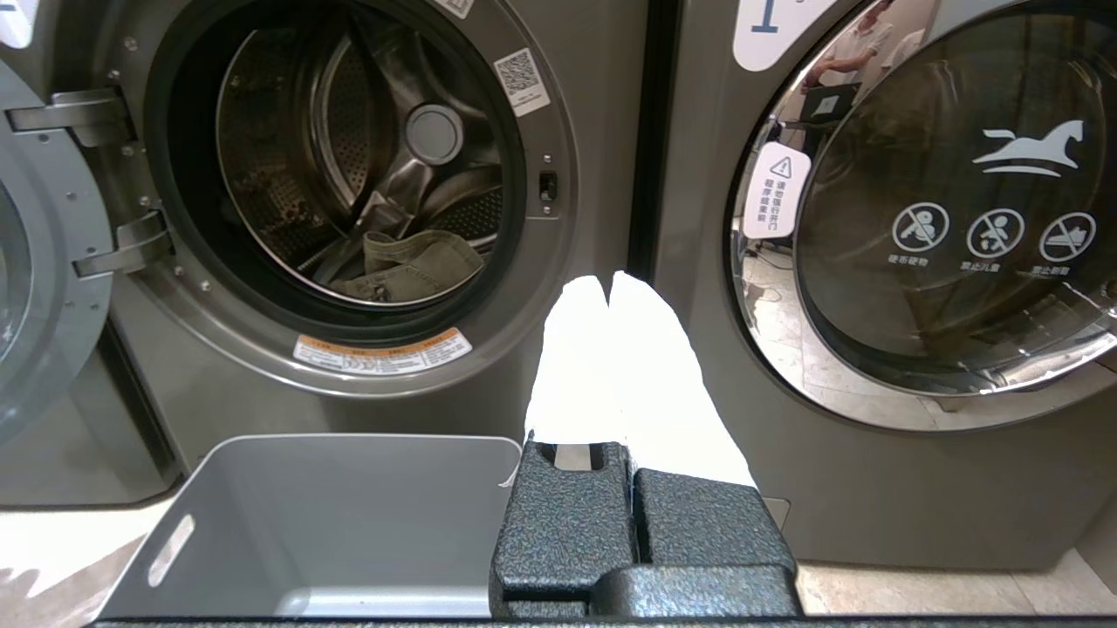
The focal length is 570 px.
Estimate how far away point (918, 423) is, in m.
0.719
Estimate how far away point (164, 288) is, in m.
0.731
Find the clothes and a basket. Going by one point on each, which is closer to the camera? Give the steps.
Clothes: at (410, 265), depth: about 86.9 cm
Basket: at (349, 497), depth: about 74.9 cm
Comparison: 74.9 < 86.9
Answer: basket
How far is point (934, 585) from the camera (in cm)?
87.7
